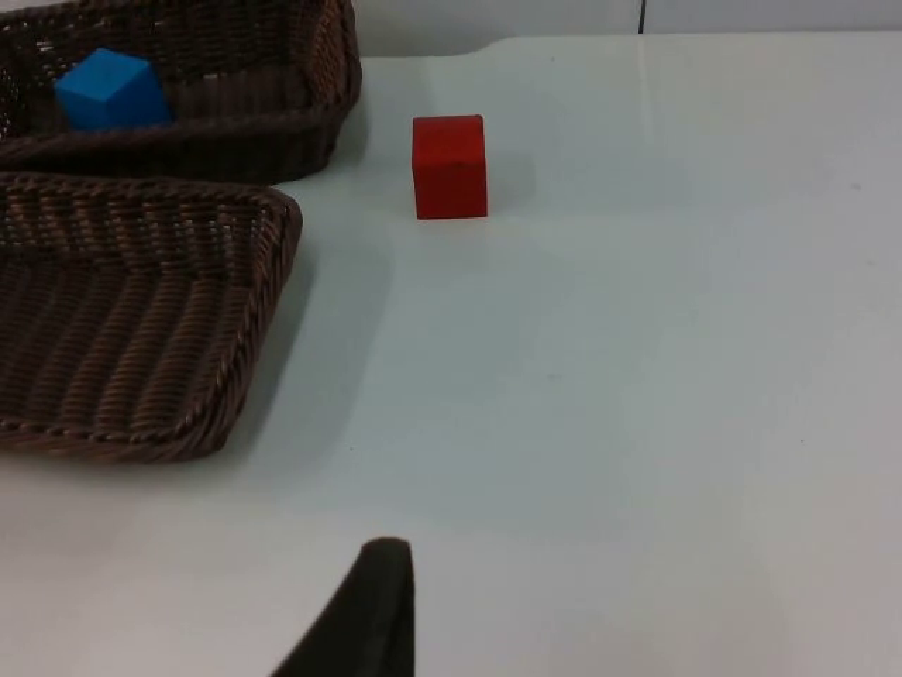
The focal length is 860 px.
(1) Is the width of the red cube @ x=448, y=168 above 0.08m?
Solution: Nope.
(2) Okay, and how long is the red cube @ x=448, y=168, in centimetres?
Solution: 6.7cm.
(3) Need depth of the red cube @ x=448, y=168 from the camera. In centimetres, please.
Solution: 55.8cm.
